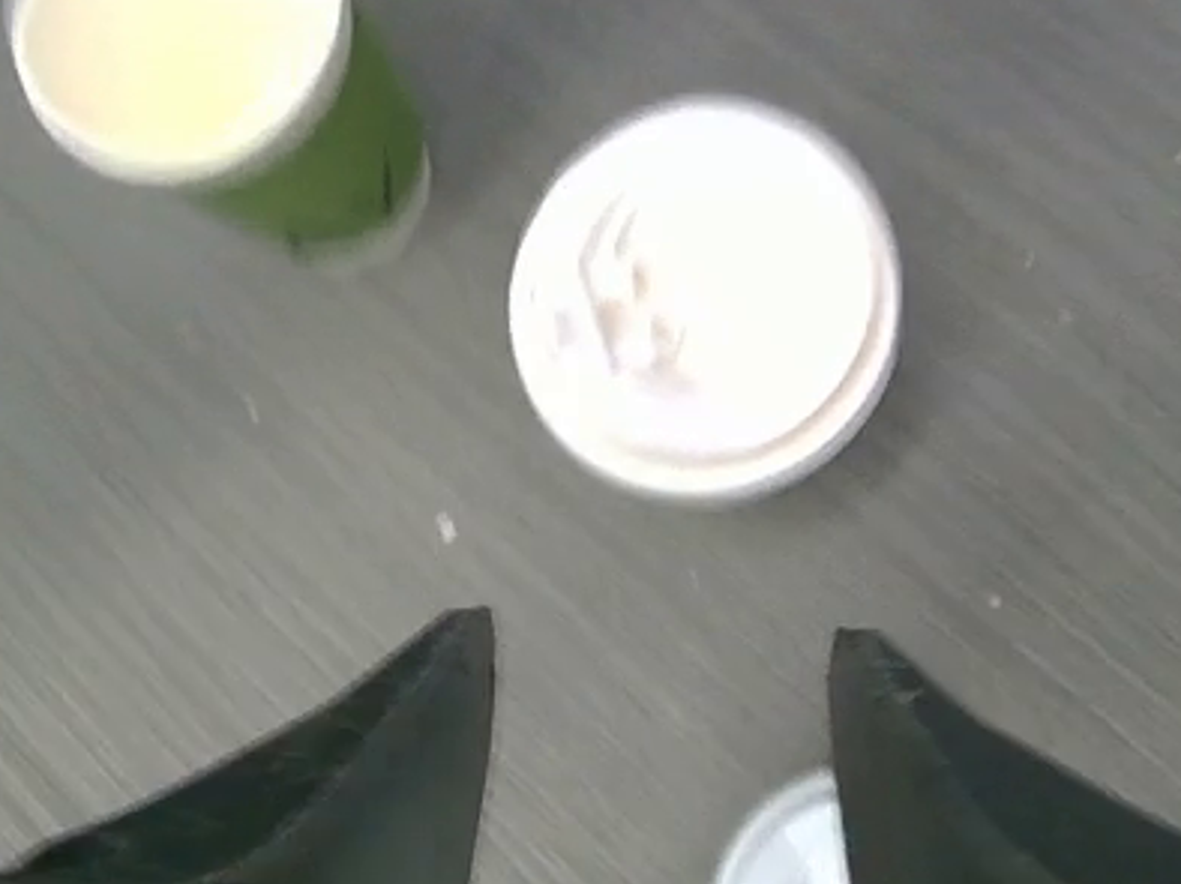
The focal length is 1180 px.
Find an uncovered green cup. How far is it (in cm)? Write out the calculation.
Pixel: (199, 55)
Edges: (52, 134), (352, 5)
Span in the image = √((352 - 52)² + (134 - 5)²) = 327 px
Actual span ≈ 8.2 cm
Distance from the camera = focal length × actual span / span in the image = 1180 × 8.2 / 327 = 29.6 cm
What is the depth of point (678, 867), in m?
0.355
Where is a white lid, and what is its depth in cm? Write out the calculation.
Pixel: (705, 295)
Edges: (704, 100), (704, 498)
Span in the image = 498 - 100 = 398 px
Actual span ≈ 8.9 cm
Distance from the camera = focal length × actual span / span in the image = 1180 × 8.9 / 398 = 26.4 cm
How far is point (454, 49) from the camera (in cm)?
40.2
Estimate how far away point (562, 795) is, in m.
0.362
